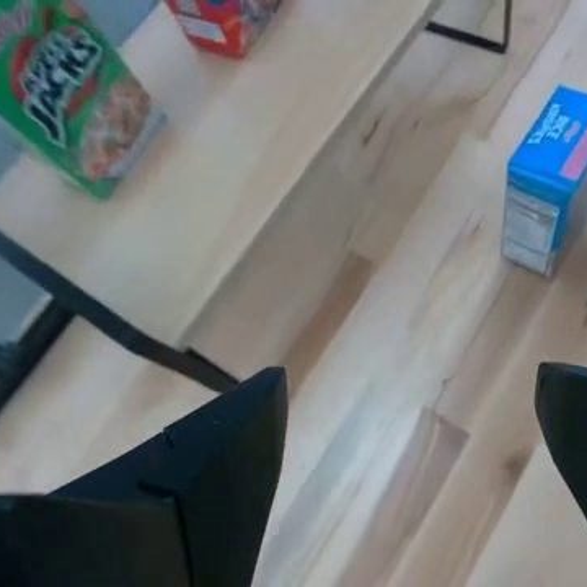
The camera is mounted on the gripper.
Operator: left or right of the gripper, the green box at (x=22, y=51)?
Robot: Easy: left.
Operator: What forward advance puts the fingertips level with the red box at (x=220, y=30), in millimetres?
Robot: Around 277 mm to go.
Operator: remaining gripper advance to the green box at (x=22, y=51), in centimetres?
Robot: The green box at (x=22, y=51): 18.2 cm.
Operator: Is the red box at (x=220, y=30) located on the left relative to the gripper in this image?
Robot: yes
